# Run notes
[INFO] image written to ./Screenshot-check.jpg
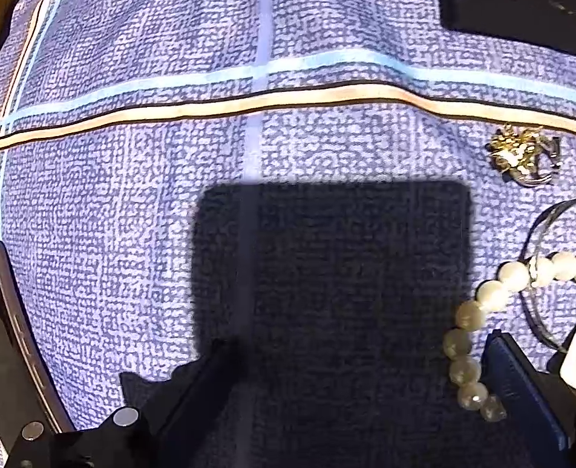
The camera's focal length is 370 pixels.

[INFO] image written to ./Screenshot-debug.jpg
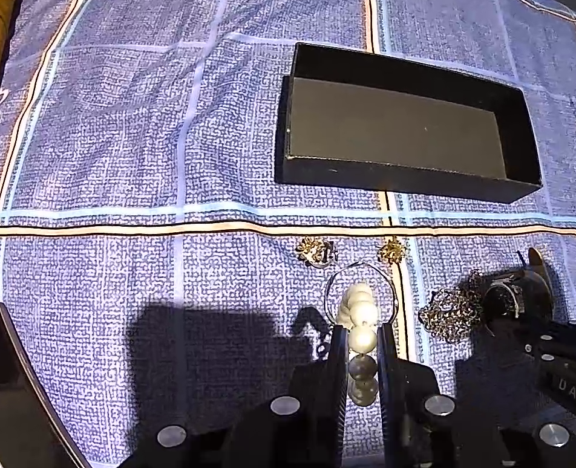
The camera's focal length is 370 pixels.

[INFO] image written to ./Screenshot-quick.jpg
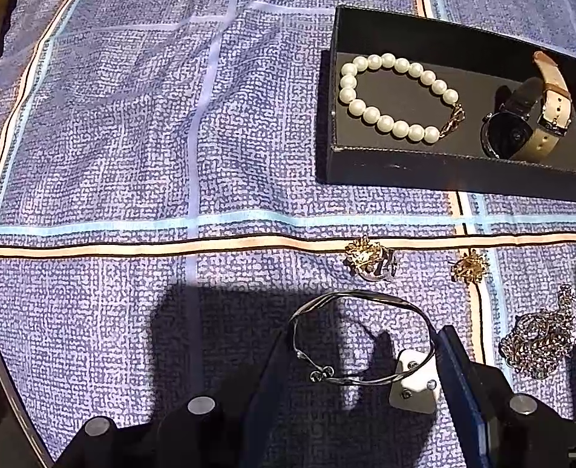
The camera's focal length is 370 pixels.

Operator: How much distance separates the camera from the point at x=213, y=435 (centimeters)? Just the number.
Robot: 7.0
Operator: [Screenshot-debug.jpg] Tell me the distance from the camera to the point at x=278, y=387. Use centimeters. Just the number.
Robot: 21.8
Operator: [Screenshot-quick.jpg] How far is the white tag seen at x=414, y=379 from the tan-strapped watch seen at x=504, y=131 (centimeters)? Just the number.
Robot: 16.2
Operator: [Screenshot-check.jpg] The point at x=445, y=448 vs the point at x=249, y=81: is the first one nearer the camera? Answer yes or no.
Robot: yes
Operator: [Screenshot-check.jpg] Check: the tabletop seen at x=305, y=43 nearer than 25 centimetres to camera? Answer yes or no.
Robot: yes
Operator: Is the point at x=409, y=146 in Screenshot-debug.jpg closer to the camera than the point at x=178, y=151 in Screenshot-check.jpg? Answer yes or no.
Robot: no
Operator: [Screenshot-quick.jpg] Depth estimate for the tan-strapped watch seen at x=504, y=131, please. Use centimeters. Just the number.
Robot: 20.0
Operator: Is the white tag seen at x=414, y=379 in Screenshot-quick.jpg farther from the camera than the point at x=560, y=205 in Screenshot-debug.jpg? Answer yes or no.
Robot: no
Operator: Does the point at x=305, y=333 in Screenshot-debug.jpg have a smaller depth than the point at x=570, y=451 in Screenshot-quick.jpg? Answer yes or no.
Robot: no
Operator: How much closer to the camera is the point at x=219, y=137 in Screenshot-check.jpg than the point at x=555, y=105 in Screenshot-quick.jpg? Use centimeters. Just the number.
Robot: 2.3
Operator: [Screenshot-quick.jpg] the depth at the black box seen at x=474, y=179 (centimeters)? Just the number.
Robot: 18.2
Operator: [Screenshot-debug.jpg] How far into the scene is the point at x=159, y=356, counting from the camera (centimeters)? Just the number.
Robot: 21.7
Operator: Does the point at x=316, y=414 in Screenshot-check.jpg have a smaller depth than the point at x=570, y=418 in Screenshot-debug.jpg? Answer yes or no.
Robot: yes
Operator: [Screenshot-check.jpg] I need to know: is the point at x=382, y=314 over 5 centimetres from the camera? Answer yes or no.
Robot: yes
